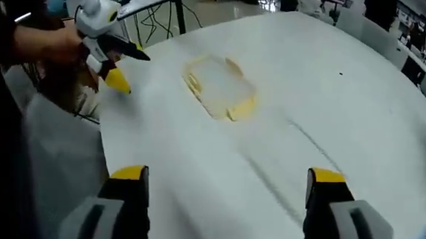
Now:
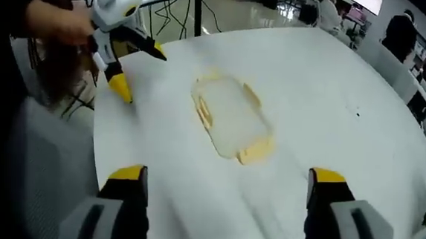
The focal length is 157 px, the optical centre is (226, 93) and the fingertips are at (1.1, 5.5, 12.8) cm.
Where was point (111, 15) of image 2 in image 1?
[98, 21]
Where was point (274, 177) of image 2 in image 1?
[263, 128]
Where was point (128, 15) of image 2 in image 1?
[113, 20]
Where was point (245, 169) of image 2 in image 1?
[236, 124]
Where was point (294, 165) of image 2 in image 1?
[281, 117]
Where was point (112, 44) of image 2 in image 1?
[102, 48]
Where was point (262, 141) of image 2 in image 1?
[248, 99]
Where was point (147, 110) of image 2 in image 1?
[146, 102]
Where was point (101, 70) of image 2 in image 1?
[97, 72]
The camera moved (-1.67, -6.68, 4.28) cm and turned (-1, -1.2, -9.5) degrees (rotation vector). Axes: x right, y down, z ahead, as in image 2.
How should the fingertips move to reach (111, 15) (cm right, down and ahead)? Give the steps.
In image 1: (98, 21)
Lens distortion: too large to triangulate
Depth by eye ≈ 17.2 cm
Right of the camera ≈ -17.7 cm
Down from the camera ≈ -12.0 cm
Offset = (right, down, depth) - fingertips = (-17.7, -12.0, 17.2) - (1.1, 5.5, 12.8) = (-18.8, -17.5, 4.4) cm
Between the fingers? no
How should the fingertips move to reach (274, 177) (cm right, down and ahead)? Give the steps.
In image 1: (263, 128)
Lens distortion: too large to triangulate
Depth by eye ≈ 21.0 cm
Right of the camera ≈ 7.5 cm
Down from the camera ≈ 13.1 cm
Offset = (right, down, depth) - fingertips = (7.5, 13.1, 21.0) - (1.1, 5.5, 12.8) = (6.4, 7.6, 8.2) cm
Between the fingers? no
